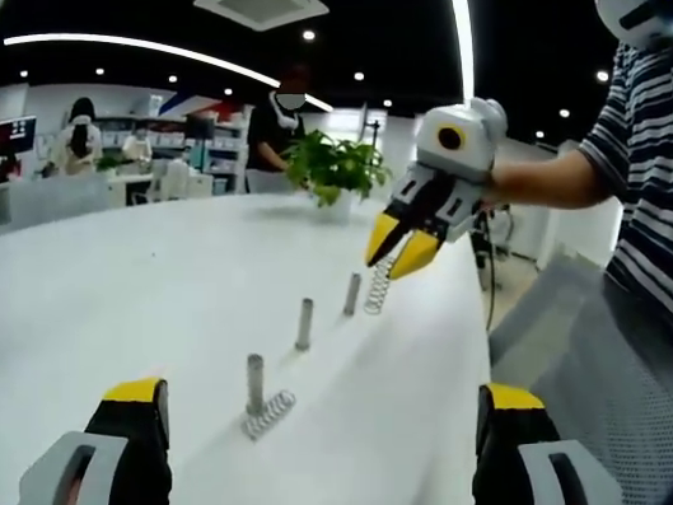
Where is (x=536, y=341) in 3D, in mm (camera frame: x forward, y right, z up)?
(276, 271, -117)

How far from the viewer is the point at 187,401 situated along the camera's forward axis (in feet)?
0.569

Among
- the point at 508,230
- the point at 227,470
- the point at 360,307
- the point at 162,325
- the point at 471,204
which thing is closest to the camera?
the point at 227,470

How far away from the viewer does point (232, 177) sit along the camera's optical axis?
489.1cm

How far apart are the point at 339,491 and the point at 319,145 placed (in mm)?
960

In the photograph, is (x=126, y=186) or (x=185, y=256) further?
(x=126, y=186)

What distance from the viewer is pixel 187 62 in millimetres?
3415

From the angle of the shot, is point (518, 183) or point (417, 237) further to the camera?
point (518, 183)

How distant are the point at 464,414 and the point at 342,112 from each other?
547.6cm

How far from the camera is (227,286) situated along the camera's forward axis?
0.386 m

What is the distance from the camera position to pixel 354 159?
0.897 metres

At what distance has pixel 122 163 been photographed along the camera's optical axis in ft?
8.157

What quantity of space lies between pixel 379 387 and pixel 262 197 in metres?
1.324

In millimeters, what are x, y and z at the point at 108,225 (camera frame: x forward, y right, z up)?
(586, -674, 86)

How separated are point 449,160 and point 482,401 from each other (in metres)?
0.211

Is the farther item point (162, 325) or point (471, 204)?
point (162, 325)

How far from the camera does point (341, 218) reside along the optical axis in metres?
0.970

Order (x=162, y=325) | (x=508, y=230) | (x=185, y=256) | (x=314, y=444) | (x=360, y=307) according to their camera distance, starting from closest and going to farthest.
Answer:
(x=314, y=444) < (x=162, y=325) < (x=360, y=307) < (x=185, y=256) < (x=508, y=230)

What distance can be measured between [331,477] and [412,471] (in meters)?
0.061

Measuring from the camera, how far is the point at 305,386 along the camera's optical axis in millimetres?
223

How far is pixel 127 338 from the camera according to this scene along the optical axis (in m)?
0.219

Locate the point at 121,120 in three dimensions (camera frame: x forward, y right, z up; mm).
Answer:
(3055, -3609, 2296)

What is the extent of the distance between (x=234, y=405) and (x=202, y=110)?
5.675 m
